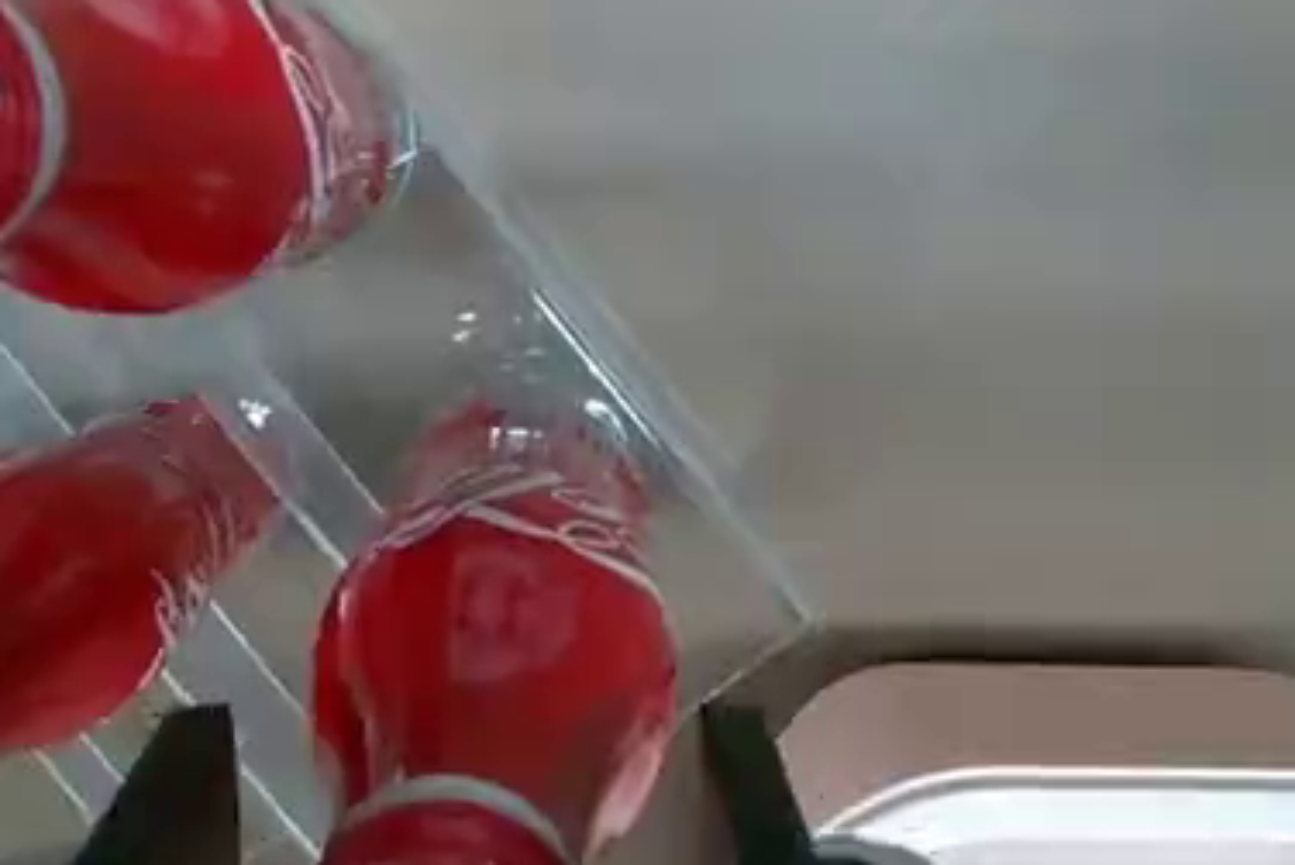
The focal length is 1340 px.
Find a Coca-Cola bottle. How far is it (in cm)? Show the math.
Location: (466, 739)
Endpoints: (332, 780), (636, 819)
Size in the image = sqrt((636 - 332)^2 + (819 - 780)^2) = 306 px
Actual size ≈ 3.5 cm
Distance from the camera = focal length * actual size / size in the image = 1340 * 3.5 / 306 = 15.3 cm
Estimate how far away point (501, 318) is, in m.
0.439
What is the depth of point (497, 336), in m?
0.439
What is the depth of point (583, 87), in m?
0.430
